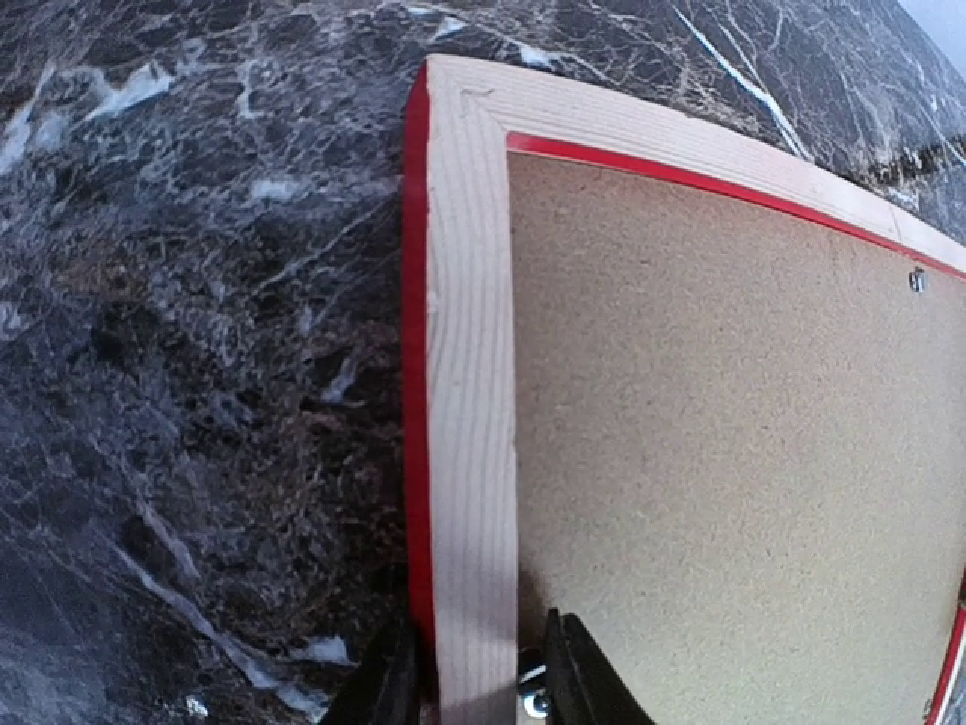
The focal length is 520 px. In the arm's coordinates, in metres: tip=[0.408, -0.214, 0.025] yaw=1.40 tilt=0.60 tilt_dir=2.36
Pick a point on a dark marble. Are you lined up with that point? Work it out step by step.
Dark marble: pixel (203, 456)
Where the gripper would land, going straight down: (482, 639)
Gap right in the image ≈ -0.051 m
Gap up in the image ≈ 0.038 m
Image right, in the arm's axes = (cos(yaw), sin(yaw)) = (cos(1.40), sin(1.40)) = (0.170, 0.985)
Image up, in the arm's axes = (-sin(yaw), cos(yaw)) = (-0.985, 0.170)
Move = gap right · image right + gap up · image up = -0.051 · (0.170, 0.985) + 0.038 · (-0.985, 0.170) = (-0.046, -0.044) m
Target = tip + move = (0.408, -0.214) + (-0.046, -0.044) = (0.362, -0.258) m
Distance to move = √((-0.046)² + (-0.044)²) = 0.064 m
Lined up (within 0.02 m)? 0.064 ≥ 0.02, so no
